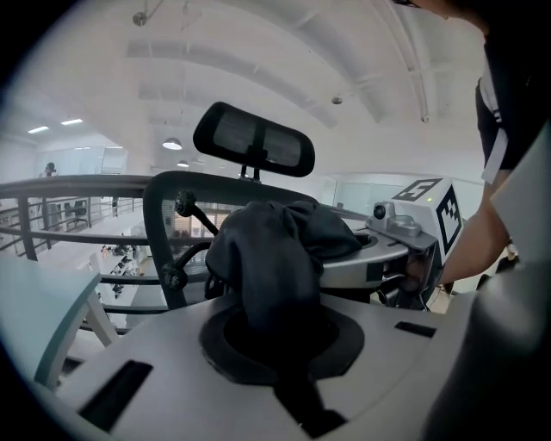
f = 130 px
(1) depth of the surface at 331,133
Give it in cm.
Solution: Its depth is about 380.6 centimetres.
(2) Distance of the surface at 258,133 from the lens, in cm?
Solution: Roughly 35.3 centimetres from the viewpoint.
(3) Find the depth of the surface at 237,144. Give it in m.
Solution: Estimated at 0.323 metres.
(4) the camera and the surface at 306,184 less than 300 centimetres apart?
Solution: nope
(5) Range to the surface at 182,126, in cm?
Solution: Approximately 326.9 centimetres.
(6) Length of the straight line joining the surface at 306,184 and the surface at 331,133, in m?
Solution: It's about 2.110 metres.
